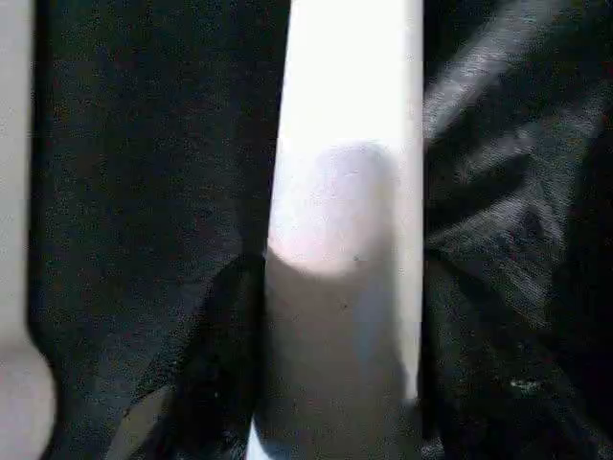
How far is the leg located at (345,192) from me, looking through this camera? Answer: about 8.6 centimeters
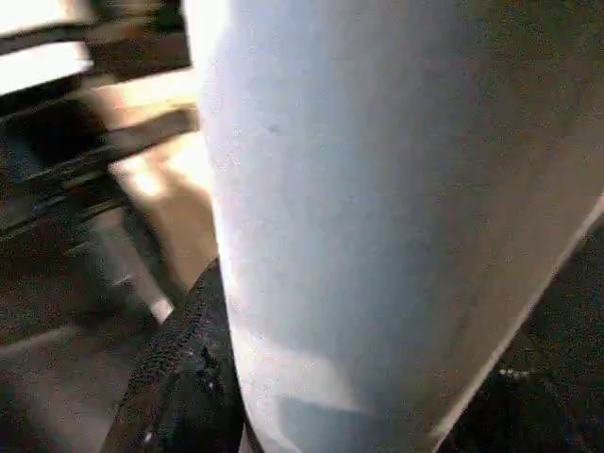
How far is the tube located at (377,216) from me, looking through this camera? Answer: about 4.5 centimeters
